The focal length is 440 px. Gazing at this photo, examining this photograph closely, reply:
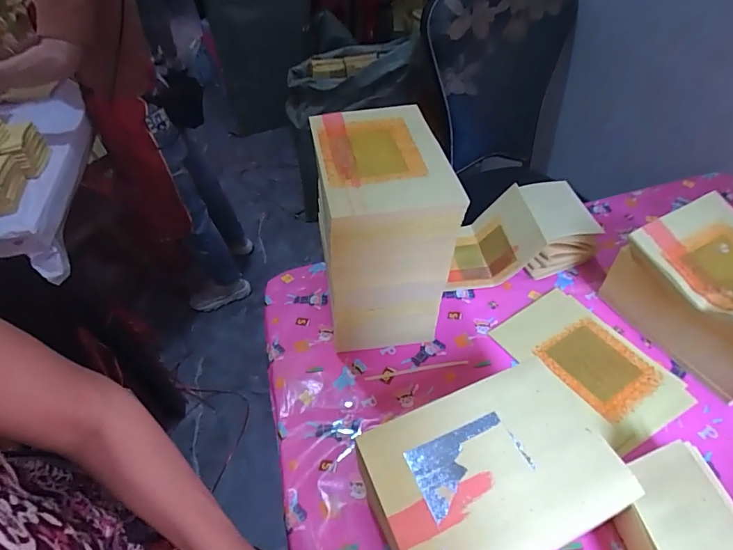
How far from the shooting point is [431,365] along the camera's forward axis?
0.676 m

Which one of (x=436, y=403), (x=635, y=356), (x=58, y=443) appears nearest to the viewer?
(x=58, y=443)

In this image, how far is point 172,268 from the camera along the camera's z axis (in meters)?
1.674

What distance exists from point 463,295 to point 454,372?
0.152 meters

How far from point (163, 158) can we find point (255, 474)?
0.987 metres

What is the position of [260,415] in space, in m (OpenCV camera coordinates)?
(-0.346, 0.459, 1.440)

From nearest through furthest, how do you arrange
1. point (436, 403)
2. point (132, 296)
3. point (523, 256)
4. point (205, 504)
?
point (205, 504) < point (436, 403) < point (523, 256) < point (132, 296)

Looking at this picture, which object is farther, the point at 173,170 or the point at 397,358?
the point at 173,170

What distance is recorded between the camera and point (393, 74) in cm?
152.1

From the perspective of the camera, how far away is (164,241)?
160.4 centimetres

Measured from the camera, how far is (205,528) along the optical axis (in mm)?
394

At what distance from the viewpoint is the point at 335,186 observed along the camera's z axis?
53.5cm

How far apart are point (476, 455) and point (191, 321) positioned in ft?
4.900

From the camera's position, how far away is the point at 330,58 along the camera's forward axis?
1778 millimetres

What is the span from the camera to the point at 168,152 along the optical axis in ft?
4.433

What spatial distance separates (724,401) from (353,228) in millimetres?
562

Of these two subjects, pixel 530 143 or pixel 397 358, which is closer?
pixel 397 358

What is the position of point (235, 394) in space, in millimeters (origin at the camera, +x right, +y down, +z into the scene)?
(-449, 410, 1510)

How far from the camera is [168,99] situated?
1.366 m

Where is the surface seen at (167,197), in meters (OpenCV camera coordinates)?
(-0.652, -0.254, 1.442)

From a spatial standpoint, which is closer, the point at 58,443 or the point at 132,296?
the point at 58,443

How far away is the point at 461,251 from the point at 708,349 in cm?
40.1

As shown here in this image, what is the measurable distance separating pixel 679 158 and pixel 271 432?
5.405ft
